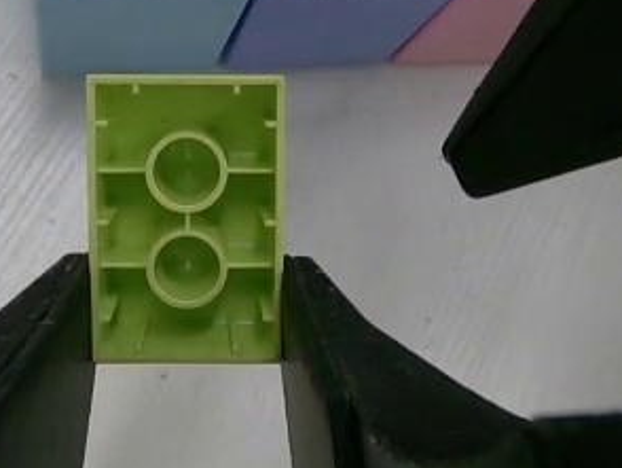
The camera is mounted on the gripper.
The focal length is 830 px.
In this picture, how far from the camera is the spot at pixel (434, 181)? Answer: 36.0 centimetres.
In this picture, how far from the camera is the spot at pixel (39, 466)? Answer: 9.9 centimetres.
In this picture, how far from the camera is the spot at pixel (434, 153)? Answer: 36.2 centimetres.
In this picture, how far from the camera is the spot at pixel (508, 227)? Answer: 36.6 centimetres.
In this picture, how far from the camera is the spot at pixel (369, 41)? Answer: 33.2 centimetres.
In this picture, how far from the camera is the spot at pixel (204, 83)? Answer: 13.1 centimetres.
